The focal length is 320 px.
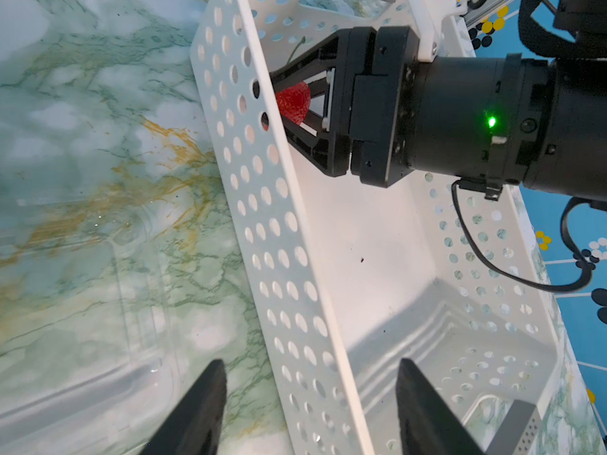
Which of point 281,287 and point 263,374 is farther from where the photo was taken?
point 263,374

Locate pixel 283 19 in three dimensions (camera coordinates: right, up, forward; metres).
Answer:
(-0.013, 0.126, 0.194)

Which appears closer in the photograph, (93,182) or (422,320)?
(93,182)

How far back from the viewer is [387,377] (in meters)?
0.258

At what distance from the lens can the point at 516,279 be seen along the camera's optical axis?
252 millimetres

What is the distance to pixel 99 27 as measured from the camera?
16.5cm

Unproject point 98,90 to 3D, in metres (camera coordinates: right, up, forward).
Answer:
(-0.108, 0.068, 0.162)

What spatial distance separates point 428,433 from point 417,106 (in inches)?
4.80

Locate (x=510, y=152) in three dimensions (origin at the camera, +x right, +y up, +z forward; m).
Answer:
(0.089, 0.030, 0.134)

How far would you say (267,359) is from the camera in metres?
0.200

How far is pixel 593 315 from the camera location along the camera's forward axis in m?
0.529

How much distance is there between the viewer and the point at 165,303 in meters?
0.170

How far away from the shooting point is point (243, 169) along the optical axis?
6.48 inches

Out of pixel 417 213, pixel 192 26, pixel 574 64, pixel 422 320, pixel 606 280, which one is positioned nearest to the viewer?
pixel 574 64

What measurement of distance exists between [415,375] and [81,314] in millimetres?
144

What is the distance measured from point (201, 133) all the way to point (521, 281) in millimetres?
255

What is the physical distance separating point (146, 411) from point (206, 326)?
0.142ft

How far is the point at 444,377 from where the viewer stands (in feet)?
0.858

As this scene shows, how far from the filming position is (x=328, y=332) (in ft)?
0.445

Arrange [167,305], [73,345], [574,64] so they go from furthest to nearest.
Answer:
[167,305] → [73,345] → [574,64]

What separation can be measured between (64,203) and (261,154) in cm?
9.5

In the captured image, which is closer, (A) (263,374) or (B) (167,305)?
(B) (167,305)

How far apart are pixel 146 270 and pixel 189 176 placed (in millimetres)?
54
